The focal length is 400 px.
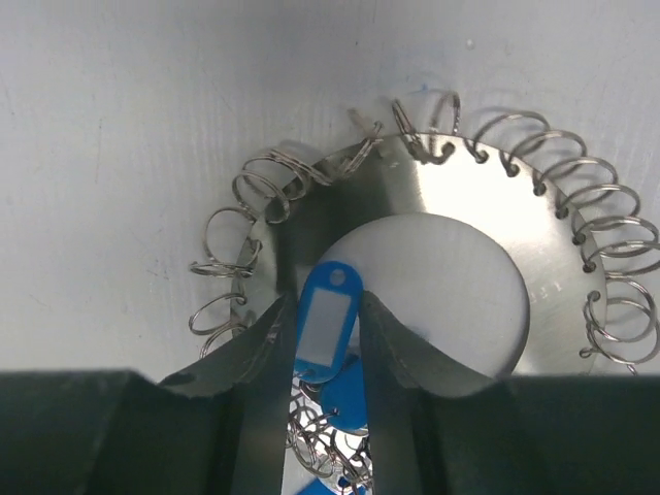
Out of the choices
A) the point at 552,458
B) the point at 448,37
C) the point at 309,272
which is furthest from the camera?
the point at 309,272

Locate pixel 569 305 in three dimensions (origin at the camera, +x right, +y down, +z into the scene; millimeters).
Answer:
(88, 19, 147)

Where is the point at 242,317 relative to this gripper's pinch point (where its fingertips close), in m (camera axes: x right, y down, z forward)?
(-0.034, 0.008, 0.010)

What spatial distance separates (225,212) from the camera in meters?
0.147

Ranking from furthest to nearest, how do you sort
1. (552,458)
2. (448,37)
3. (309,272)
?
(309,272)
(448,37)
(552,458)

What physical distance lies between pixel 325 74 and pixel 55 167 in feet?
0.345

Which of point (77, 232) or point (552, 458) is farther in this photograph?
point (77, 232)

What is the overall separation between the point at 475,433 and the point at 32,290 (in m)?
0.187

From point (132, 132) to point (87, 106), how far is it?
0.018 meters

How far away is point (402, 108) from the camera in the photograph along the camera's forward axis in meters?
0.131

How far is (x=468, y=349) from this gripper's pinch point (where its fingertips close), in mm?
58

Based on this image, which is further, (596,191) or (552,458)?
(596,191)

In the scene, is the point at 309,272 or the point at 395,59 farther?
the point at 309,272

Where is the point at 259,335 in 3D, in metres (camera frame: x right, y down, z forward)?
(-0.018, 0.020, 0.100)

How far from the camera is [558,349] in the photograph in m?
0.152

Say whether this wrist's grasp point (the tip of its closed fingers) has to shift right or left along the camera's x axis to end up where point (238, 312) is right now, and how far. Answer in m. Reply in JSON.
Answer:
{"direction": "left", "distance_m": 0.035}

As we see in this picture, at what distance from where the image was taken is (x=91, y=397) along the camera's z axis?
32 millimetres

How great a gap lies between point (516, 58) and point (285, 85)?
2.89 inches

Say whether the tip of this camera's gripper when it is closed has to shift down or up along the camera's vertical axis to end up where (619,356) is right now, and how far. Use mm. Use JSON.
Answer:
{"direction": "down", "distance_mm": 22}

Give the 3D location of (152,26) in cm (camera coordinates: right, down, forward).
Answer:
(-5.8, -7.4, 13.0)

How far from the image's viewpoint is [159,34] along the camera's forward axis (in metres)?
0.131

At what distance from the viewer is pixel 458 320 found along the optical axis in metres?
0.152

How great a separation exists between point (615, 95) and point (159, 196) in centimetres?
15.6

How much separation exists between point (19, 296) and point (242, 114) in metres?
0.123

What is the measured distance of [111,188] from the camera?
0.486 feet

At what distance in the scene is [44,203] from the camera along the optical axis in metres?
0.152

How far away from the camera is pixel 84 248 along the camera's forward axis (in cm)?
15.7
